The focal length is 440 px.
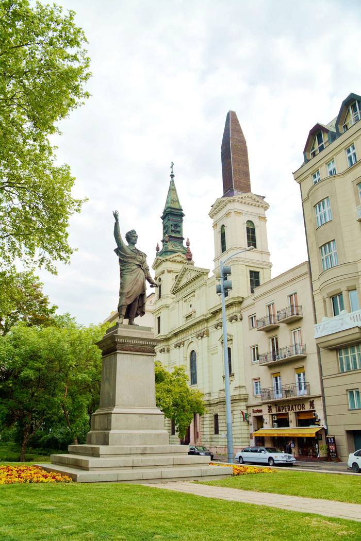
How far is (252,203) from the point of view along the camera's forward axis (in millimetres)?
53938

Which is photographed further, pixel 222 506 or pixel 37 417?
pixel 37 417

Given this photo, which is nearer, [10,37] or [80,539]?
[80,539]

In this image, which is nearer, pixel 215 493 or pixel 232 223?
pixel 215 493

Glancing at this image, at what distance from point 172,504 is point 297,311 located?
99.1 feet

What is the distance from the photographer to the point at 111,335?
14.4m

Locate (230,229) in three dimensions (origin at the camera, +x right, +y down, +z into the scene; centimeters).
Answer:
(592, -489, 5228)

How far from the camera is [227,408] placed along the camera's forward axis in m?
25.7

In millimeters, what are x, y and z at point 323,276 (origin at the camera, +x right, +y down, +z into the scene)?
(10230, 424, 31719)

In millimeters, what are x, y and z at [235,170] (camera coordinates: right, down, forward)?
(7052, -12812, 56969)

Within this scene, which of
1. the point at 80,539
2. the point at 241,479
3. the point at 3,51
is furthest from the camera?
the point at 3,51

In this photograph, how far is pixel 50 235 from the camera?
19.5m

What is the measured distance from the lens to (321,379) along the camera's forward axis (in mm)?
32875

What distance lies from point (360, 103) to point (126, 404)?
29.2 m

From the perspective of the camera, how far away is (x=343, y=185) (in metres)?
31.7

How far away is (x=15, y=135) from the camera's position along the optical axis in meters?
17.4

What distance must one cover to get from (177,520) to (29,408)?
1040 inches

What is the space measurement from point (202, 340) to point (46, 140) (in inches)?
1592

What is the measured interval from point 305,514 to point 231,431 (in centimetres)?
1769

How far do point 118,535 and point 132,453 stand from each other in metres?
6.73

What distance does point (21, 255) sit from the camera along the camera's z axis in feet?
67.2

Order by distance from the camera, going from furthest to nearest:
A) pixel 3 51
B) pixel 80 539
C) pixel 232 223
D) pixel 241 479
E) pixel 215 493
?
pixel 232 223 > pixel 3 51 > pixel 241 479 > pixel 215 493 > pixel 80 539

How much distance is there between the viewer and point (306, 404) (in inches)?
1356
